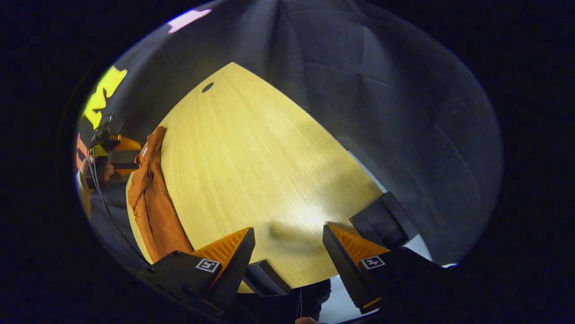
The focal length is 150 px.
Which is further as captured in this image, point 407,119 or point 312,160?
point 407,119

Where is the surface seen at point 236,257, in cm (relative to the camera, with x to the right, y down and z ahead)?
(-3.9, 7.8, 8.2)

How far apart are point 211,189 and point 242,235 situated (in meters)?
0.14

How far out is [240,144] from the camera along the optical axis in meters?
0.24

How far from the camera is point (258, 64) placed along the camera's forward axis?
50.8cm

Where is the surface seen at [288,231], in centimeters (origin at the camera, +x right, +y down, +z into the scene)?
(0.0, 9.6, 16.7)

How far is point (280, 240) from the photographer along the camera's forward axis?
0.17m

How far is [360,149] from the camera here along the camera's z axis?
72.2 centimetres

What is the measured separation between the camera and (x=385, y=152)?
571 millimetres

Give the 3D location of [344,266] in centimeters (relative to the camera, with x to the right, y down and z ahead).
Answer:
(4.0, 8.2, 7.3)

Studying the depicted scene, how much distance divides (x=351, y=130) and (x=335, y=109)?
150mm

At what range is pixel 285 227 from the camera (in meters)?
0.17

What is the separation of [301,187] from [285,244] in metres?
0.09

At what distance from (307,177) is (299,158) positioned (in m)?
0.03

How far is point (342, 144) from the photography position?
829 millimetres

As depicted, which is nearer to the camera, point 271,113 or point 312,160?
point 312,160

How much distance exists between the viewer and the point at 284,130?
8.58 inches

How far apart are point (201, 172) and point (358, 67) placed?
1.969 ft

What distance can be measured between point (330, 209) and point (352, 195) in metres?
0.03

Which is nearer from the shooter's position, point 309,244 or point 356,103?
point 309,244

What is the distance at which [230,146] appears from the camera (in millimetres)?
245

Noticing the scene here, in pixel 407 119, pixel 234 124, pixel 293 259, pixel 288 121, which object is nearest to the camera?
pixel 293 259

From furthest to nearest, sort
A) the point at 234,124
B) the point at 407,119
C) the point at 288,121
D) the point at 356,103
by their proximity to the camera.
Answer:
the point at 356,103, the point at 407,119, the point at 234,124, the point at 288,121
